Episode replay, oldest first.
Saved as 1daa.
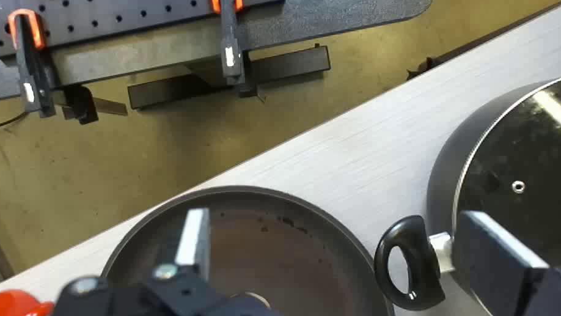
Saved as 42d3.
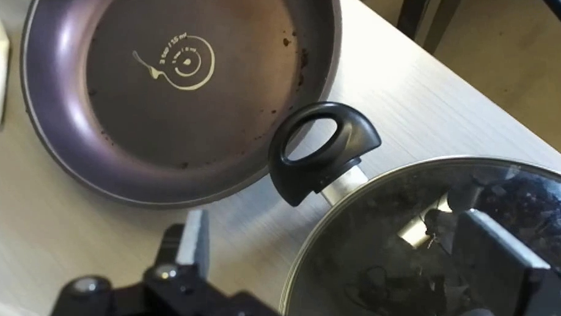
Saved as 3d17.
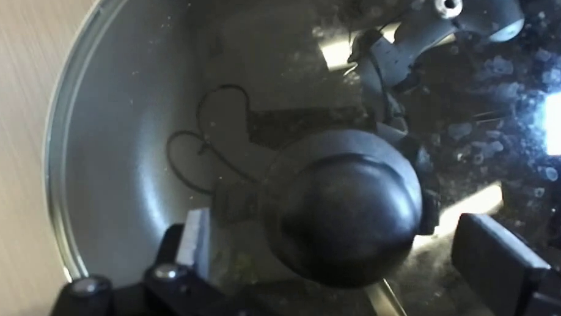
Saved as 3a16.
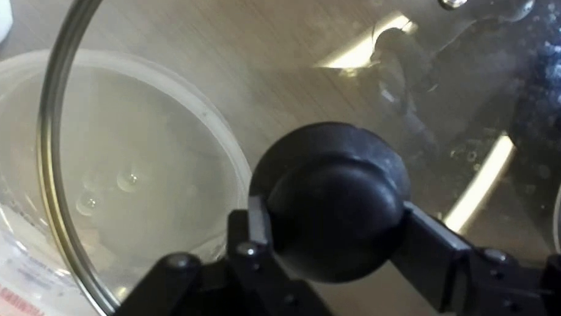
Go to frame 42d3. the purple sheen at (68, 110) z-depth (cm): 46.1
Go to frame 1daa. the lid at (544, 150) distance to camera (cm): 38.2
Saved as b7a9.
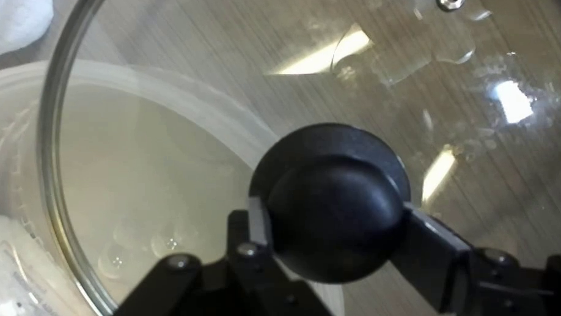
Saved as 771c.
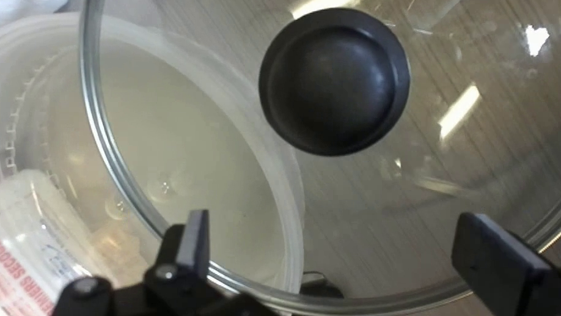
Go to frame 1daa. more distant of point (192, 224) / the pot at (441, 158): pot at (441, 158)
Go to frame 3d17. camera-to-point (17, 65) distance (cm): 29.0
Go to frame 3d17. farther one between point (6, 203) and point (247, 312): point (6, 203)
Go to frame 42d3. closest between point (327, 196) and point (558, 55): point (327, 196)
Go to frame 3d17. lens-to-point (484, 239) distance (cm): 14.6
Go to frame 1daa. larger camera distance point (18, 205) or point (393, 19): point (18, 205)
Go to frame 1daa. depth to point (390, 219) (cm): 51.0
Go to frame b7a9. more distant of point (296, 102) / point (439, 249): point (296, 102)
